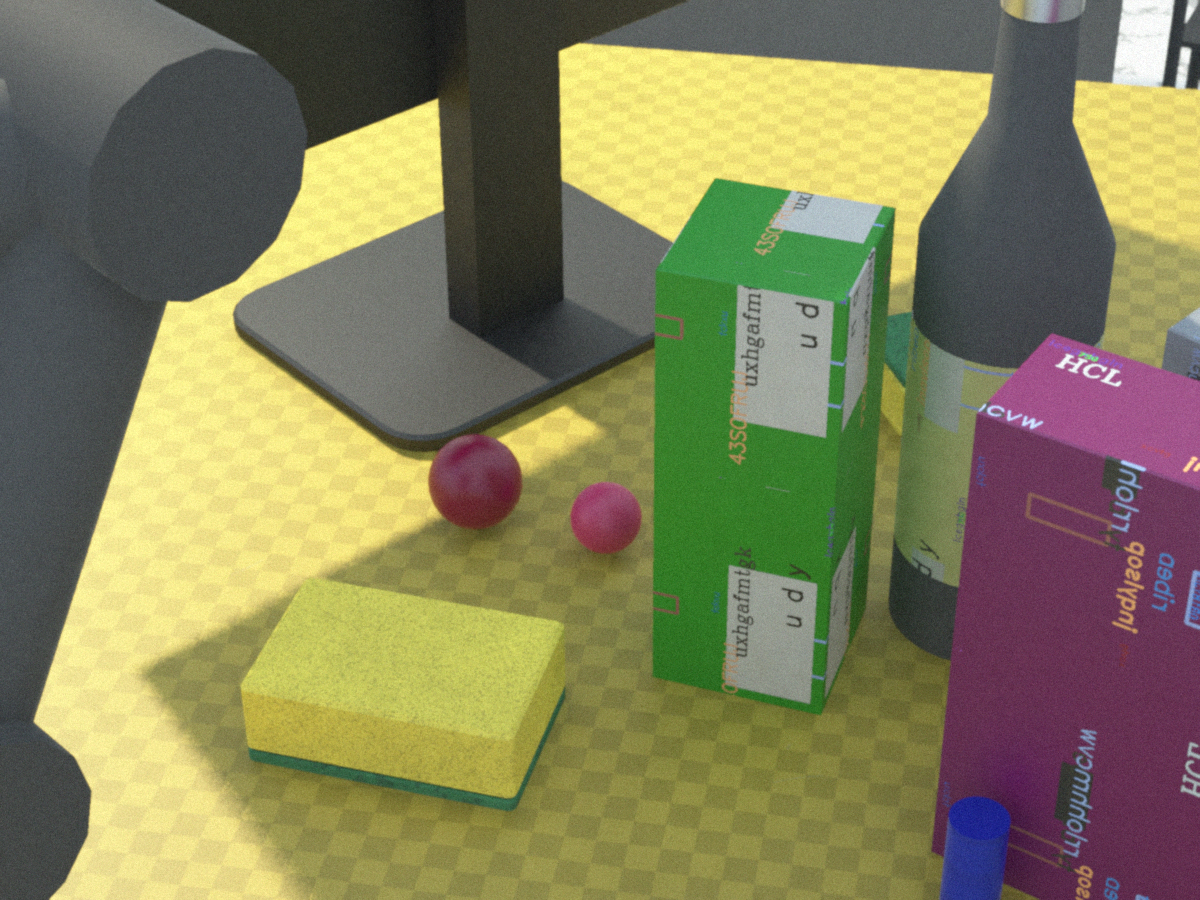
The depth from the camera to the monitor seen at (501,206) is 116.5cm.
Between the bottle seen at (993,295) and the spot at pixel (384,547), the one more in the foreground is the bottle seen at (993,295).
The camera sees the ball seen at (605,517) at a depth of 105.0cm.
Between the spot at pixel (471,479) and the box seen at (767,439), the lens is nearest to the box seen at (767,439).
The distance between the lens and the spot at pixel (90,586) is 105.5cm.
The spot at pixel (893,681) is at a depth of 100.0cm.
